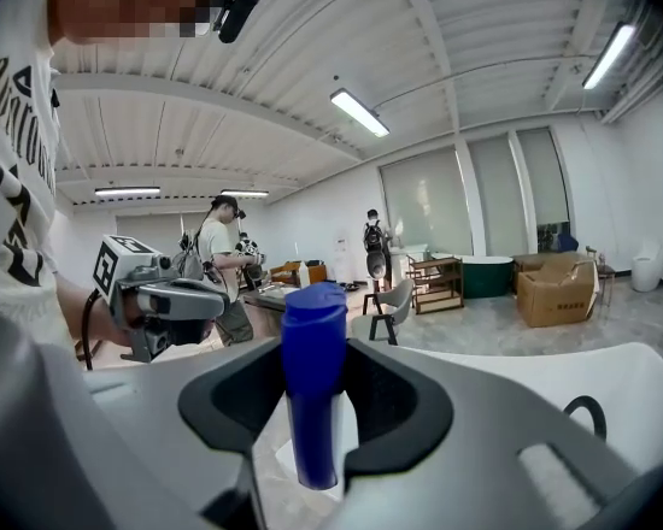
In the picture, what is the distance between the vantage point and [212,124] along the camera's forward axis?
1.664m

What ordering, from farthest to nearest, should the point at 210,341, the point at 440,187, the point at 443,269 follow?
the point at 440,187
the point at 443,269
the point at 210,341

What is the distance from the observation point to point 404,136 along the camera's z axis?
278.5 centimetres

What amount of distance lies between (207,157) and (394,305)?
11.732 ft

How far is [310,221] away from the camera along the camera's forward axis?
4816mm

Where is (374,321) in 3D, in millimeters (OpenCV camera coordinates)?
(294, 384, 1211)

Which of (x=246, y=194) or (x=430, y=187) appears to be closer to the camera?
(x=430, y=187)

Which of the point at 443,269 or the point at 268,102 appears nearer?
the point at 268,102

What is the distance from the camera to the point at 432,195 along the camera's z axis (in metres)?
3.079

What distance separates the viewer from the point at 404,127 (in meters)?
2.505

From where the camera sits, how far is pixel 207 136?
1.872 meters

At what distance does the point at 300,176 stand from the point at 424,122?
3.143 m

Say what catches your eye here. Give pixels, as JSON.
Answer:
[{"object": "white bathtub", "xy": [586, 375]}, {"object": "bottle", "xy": [316, 380]}]

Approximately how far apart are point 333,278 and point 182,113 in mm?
4459

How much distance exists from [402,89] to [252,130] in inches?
83.08

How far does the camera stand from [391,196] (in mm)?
3538

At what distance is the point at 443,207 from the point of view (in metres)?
3.018

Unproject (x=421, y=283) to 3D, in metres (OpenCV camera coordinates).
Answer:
(1.241, 0.268, 2.391)
